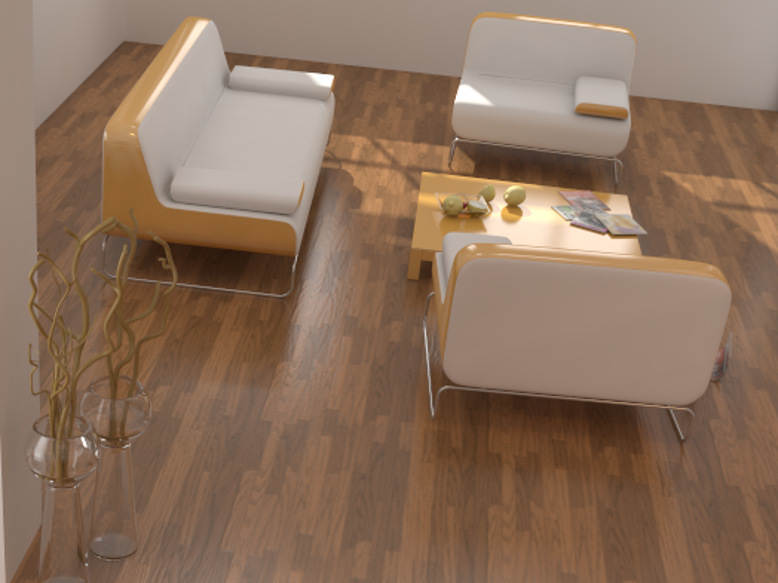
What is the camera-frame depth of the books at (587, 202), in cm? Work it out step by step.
Edges: (560, 194), (606, 203)
Actual size across the view ~ 22.6 cm
Size in pixels = sqrt((606 - 560)**2 + (203 - 194)**2) = 47 px
Focal length ~ 1320 px
Depth = focal length * actual size / size in pixels = 1320 * 22.6 / 47 = 634.7 cm
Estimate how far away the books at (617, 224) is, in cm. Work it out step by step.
Edges: (594, 213), (645, 235)
Actual size across the view ~ 25.4 cm
Size in pixels = sqrt((645 - 594)**2 + (235 - 213)**2) = 56 px
Depth = focal length * actual size / size in pixels = 1320 * 25.4 / 56 = 598.7 cm
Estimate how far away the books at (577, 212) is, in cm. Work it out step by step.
Edges: (551, 208), (597, 213)
Actual size across the view ~ 21.8 cm
Size in pixels = sqrt((597 - 551)**2 + (213 - 208)**2) = 46 px
Depth = focal length * actual size / size in pixels = 1320 * 21.8 / 46 = 625.6 cm
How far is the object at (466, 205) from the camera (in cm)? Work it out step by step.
Edges: (440, 205), (490, 207)
Actual size across the view ~ 23.2 cm
Size in pixels = sqrt((490 - 440)**2 + (207 - 205)**2) = 50 px
Depth = focal length * actual size / size in pixels = 1320 * 23.2 / 50 = 612.5 cm
